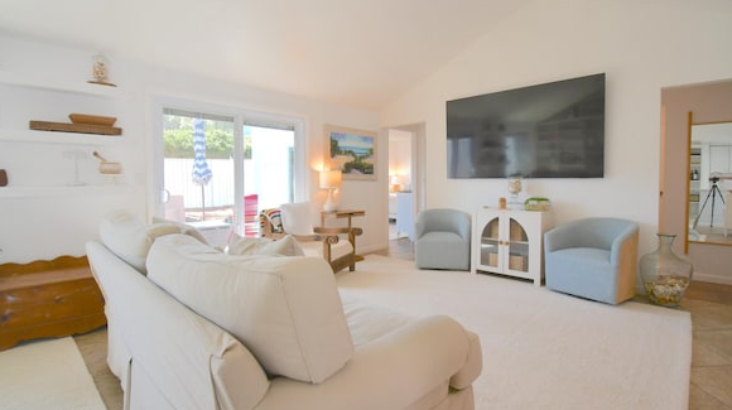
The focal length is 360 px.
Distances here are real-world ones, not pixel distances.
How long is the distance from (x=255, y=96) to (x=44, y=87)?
2.03 meters

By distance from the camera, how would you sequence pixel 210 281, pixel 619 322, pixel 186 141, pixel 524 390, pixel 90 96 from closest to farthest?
pixel 210 281 < pixel 524 390 < pixel 619 322 < pixel 90 96 < pixel 186 141

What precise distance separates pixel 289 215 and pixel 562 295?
10.2ft

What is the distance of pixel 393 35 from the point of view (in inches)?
166

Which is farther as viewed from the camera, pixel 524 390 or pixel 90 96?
pixel 90 96

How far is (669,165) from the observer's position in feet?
13.9

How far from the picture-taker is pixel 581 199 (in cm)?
408

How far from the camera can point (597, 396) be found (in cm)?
192

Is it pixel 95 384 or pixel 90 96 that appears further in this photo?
pixel 90 96

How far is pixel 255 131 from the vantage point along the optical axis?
4.79 metres

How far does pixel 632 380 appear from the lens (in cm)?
206

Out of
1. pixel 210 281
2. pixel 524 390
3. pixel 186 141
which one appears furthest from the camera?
pixel 186 141

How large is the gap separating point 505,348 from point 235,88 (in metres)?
4.00

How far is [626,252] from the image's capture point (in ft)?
10.8

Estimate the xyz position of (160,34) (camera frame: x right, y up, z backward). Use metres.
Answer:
(-1.87, 1.56, -3.37)

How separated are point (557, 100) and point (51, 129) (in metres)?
4.97

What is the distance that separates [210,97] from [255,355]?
3.89 meters

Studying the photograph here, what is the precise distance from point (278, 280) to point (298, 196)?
4.41m

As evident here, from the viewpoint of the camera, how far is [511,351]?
2.44m

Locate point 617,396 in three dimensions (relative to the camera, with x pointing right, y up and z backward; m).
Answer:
(1.34, -1.02, -1.92)

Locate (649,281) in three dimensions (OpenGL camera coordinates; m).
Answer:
(2.69, -0.73, -3.39)

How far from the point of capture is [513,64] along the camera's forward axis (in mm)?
4500

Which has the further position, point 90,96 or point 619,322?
point 90,96
